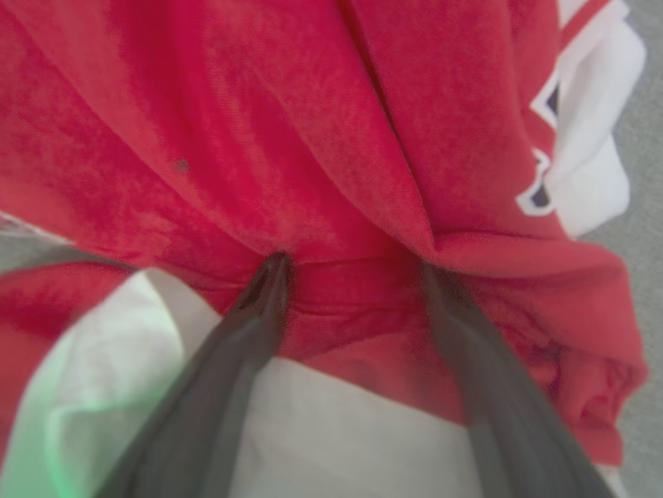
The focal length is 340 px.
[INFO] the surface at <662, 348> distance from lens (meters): 0.087
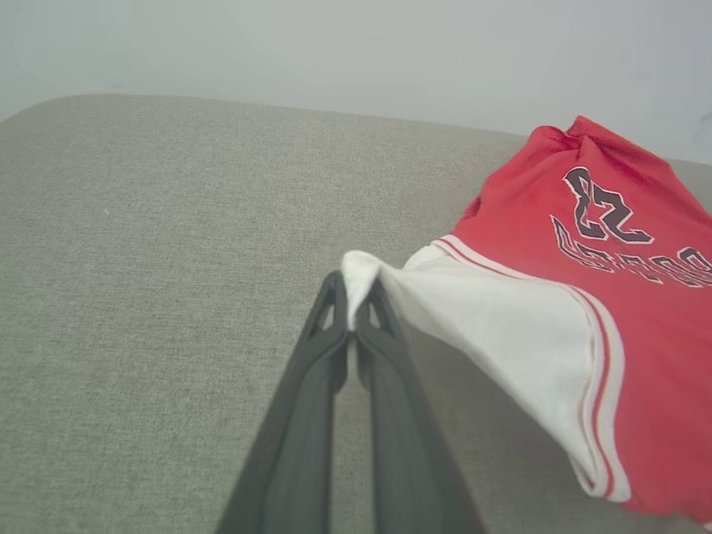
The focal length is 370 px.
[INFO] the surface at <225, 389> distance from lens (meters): 0.194
